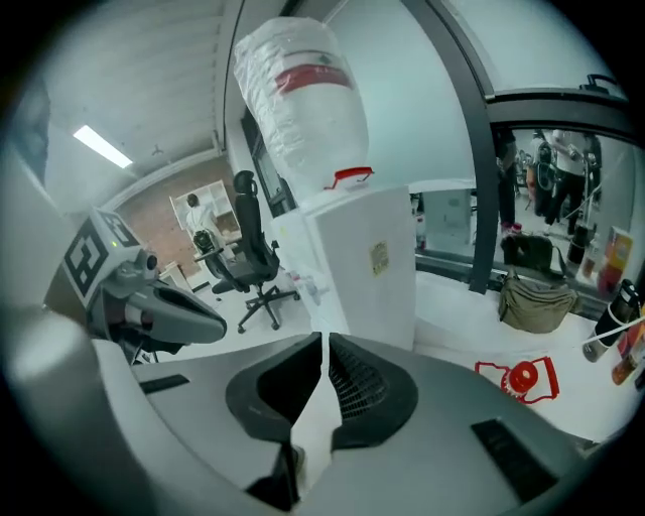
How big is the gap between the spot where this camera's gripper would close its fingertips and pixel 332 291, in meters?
0.166

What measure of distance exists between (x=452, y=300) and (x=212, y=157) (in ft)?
14.105

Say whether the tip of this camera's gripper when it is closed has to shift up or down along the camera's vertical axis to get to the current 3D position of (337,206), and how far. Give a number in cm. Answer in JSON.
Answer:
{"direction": "up", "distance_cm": 14.0}

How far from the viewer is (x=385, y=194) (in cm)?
28.4

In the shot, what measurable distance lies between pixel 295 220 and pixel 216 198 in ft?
11.558

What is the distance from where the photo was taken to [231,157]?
229.5cm

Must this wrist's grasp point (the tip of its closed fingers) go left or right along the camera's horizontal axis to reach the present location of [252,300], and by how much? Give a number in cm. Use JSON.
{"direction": "left", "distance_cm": 78.8}

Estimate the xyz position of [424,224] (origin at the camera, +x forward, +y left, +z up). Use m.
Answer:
(0.772, -0.578, 0.213)

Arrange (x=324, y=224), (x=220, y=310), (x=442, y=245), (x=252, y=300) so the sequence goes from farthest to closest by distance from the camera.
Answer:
(x=220, y=310)
(x=252, y=300)
(x=442, y=245)
(x=324, y=224)

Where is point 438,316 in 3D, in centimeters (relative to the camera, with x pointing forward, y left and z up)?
(48.0, -43.5, -21.4)

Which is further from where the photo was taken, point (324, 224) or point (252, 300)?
point (252, 300)

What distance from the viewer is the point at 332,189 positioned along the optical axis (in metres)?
0.320

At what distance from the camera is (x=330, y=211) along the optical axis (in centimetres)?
22.6

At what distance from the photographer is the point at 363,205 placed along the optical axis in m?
0.257

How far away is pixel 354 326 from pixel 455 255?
734 mm

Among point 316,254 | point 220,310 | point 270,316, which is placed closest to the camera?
point 316,254

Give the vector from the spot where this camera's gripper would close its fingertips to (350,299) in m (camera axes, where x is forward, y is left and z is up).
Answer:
(0.179, -0.056, -0.022)

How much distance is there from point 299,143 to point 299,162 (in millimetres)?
38

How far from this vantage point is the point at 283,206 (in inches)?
95.74

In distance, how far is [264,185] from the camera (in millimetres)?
2351

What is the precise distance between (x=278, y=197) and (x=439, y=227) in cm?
197.6

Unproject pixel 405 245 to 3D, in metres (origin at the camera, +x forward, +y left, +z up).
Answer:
(0.355, -0.204, 0.039)

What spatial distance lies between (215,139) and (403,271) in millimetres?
4016

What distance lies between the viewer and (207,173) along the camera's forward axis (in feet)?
8.192

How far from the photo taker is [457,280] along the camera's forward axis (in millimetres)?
579

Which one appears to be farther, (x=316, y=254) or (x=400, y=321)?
(x=400, y=321)

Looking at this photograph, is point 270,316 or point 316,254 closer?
point 316,254
